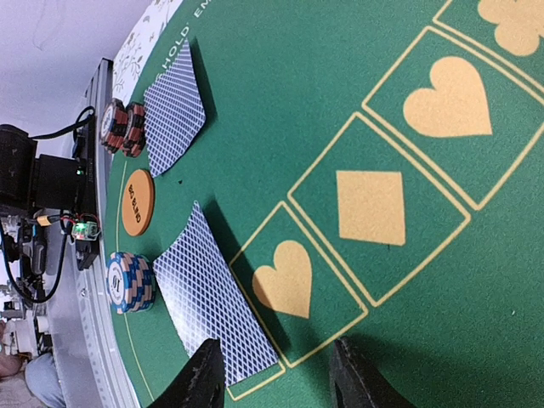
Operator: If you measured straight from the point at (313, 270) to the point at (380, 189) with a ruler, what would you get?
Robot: 0.038 m
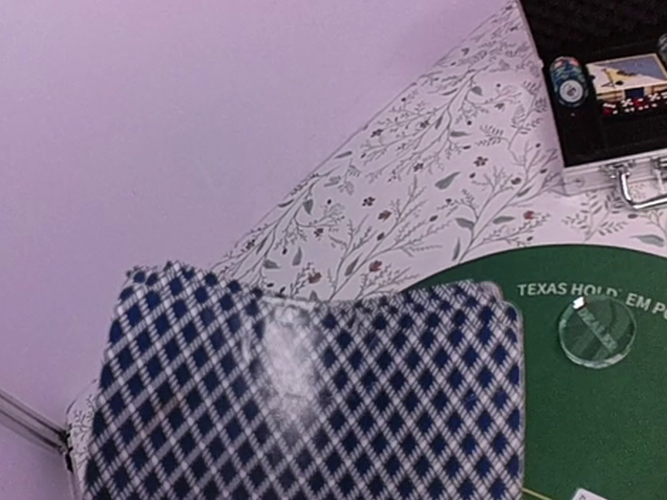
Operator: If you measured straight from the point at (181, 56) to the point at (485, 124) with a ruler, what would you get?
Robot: 0.382 m
